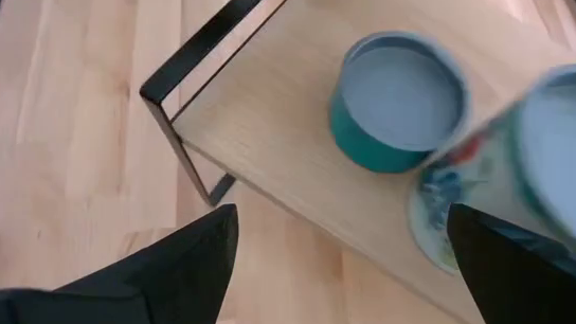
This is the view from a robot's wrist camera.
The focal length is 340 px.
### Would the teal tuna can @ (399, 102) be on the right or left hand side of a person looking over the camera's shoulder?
right

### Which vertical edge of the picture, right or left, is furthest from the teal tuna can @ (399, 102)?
left

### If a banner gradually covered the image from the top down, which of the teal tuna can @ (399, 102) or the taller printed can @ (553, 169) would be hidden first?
the teal tuna can

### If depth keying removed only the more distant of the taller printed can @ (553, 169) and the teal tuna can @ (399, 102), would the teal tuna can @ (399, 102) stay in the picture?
no

